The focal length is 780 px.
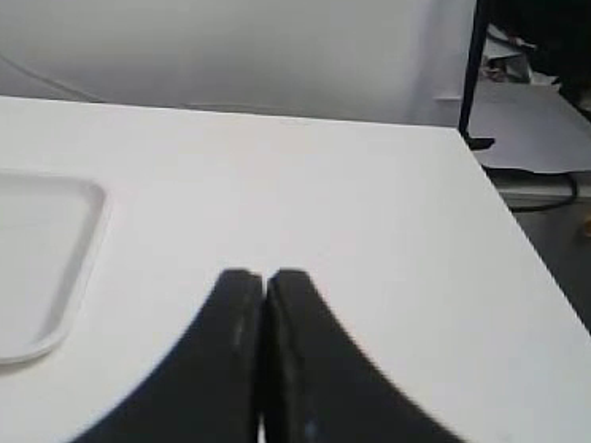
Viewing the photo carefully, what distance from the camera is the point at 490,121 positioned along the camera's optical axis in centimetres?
111.6

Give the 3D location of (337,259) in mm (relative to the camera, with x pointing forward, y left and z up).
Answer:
(523, -28, -25)

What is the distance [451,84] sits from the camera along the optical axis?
0.819 metres

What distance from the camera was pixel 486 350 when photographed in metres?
0.464

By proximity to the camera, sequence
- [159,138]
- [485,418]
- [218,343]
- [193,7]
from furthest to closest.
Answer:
[193,7] → [159,138] → [485,418] → [218,343]

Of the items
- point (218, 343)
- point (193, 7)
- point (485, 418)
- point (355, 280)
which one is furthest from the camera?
point (193, 7)

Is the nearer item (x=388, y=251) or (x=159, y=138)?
(x=388, y=251)

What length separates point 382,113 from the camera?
81.6 cm

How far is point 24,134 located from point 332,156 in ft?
0.829

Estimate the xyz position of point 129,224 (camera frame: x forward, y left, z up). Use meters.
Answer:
(0.526, 0.112, -0.002)

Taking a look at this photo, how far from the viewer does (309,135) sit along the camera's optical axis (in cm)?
68.7

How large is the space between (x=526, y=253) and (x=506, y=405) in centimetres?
16.2

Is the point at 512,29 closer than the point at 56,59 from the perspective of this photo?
No

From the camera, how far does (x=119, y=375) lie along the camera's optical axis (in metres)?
0.405

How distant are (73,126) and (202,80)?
17.3cm

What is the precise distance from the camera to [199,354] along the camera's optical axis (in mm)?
90

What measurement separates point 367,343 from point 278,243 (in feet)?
0.349

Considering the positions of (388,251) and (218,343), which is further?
(388,251)

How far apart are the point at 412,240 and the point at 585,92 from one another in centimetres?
266.2

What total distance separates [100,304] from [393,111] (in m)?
0.459

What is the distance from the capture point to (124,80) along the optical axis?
76.4 centimetres

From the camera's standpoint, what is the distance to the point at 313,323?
0.099 meters

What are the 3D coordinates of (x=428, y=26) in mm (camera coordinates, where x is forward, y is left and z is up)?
(778, -133, 195)
